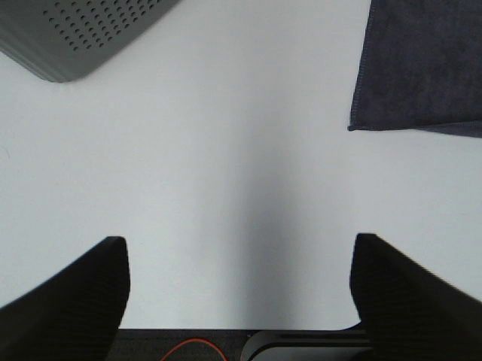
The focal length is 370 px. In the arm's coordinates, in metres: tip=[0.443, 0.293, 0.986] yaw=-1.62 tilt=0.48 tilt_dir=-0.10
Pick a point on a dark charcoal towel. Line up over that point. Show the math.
Dark charcoal towel: at (419, 82)
Spot straight below the gripper: (227, 225)
Error right in the picture ≈ 0.207 m
Error up in the picture ≈ 0.158 m
Picture right, in the arm's axes = (cos(yaw), sin(yaw)) = (cos(-1.62), sin(-1.62)) = (-0.049, -0.999)
Picture up, in the arm's axes = (-sin(yaw), cos(yaw)) = (0.999, -0.049)
Move = error right × picture right + error up × picture up = 0.207 × (-0.049, -0.999) + 0.158 × (0.999, -0.049) = (0.148, -0.215) m
Target = tip + move = (0.443, 0.293) + (0.148, -0.215) = (0.591, 0.078) m
Distance to move = √(0.148² + (-0.215)²) = 0.261 m
Lined up already (within 0.02 m)? 0.261 ≥ 0.02, so no
